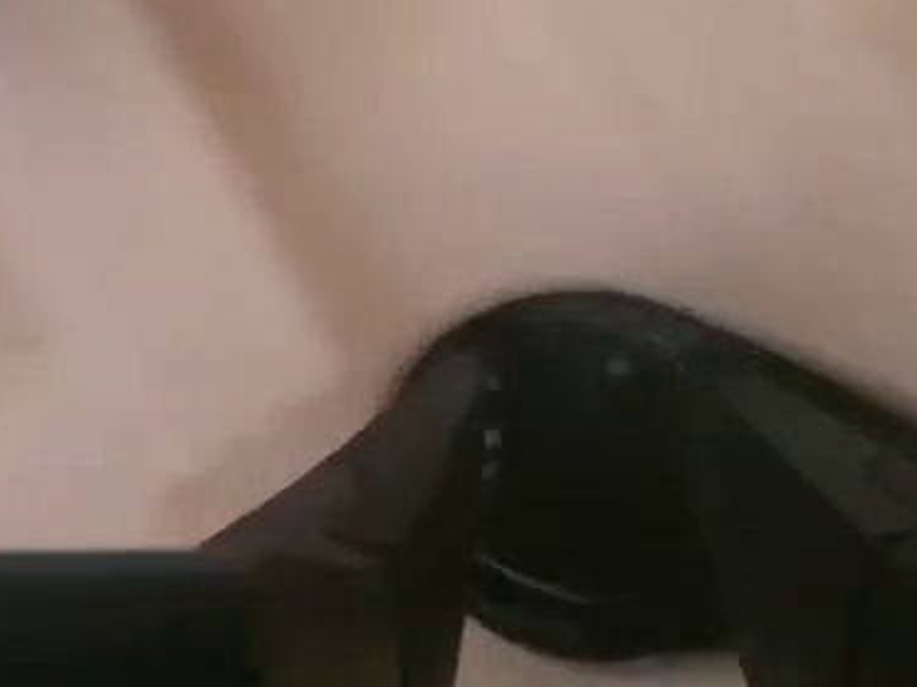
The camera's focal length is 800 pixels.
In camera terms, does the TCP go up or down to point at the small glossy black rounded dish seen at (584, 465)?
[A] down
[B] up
[A]
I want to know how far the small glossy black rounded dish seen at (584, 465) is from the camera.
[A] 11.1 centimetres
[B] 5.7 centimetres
[A]
